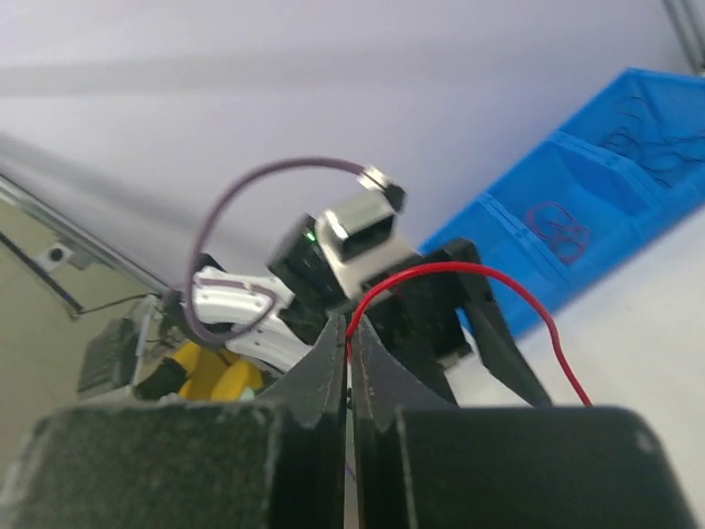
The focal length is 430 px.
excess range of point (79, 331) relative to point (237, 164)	2221 mm
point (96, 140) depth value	748 mm
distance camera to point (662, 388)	473 mm
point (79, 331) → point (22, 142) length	2725 mm
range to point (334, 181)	821 mm
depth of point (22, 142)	739 mm
